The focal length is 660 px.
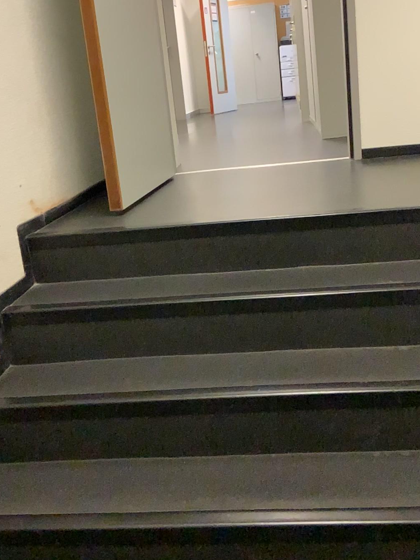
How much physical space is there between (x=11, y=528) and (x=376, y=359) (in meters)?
0.99

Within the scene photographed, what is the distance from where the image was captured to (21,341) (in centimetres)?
202

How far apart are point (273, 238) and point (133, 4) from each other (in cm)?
129

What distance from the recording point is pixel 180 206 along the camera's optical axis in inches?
97.3

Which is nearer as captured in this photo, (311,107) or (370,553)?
(370,553)

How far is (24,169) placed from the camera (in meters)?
2.24

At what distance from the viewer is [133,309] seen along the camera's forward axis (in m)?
1.97

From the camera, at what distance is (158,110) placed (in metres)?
2.98

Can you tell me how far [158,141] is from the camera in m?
2.96

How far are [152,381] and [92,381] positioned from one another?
176 mm

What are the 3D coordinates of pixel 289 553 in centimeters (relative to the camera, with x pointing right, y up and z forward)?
(17, -60, 150)

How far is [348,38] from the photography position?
2.96m

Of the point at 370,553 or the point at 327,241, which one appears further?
the point at 327,241

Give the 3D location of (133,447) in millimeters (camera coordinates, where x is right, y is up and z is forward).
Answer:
(-201, -439, 1790)

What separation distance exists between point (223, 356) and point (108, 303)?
15.0 inches

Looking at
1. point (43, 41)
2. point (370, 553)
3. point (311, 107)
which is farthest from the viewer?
point (311, 107)

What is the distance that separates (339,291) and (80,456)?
2.77 feet

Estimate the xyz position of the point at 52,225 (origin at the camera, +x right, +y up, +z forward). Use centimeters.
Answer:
(-55, 19, 231)

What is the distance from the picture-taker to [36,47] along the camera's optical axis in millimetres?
2377

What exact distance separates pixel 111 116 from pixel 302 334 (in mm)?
1074

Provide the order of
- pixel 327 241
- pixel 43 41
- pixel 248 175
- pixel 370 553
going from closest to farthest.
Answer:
pixel 370 553
pixel 327 241
pixel 43 41
pixel 248 175

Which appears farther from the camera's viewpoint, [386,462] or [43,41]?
[43,41]

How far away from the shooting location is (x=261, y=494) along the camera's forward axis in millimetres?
1574
